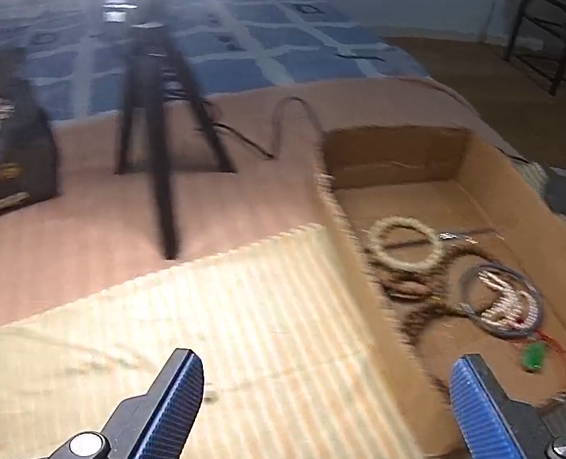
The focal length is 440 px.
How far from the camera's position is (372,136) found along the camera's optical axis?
371 millimetres

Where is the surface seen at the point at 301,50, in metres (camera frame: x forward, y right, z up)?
(0.693, 0.027, 0.301)

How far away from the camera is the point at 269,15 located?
85.8 cm

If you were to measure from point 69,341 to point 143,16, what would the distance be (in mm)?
229

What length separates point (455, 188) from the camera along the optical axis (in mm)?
409

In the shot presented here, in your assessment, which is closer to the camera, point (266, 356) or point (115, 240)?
point (266, 356)

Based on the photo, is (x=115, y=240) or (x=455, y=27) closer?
(x=115, y=240)

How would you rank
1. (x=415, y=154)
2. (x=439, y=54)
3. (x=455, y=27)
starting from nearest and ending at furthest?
(x=415, y=154)
(x=439, y=54)
(x=455, y=27)

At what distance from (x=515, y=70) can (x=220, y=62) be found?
1557mm

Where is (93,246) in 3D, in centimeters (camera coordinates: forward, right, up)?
(34.0, -15.8, -1.3)

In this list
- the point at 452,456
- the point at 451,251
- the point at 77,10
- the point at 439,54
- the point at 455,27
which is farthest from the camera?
the point at 455,27

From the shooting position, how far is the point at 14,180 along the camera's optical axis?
343mm

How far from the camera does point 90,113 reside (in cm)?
51.8

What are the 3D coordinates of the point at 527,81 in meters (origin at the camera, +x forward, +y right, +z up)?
(1.573, 1.021, 0.647)

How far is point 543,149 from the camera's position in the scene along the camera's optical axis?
3.834 ft

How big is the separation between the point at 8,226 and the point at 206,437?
0.887 feet

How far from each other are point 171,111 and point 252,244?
0.789ft

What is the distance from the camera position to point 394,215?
14.62 inches

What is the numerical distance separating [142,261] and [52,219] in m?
0.109

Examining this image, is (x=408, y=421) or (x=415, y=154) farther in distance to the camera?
(x=415, y=154)

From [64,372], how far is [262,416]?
13.5 centimetres

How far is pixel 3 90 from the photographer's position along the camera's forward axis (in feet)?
0.991

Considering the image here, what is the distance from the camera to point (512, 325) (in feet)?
0.922
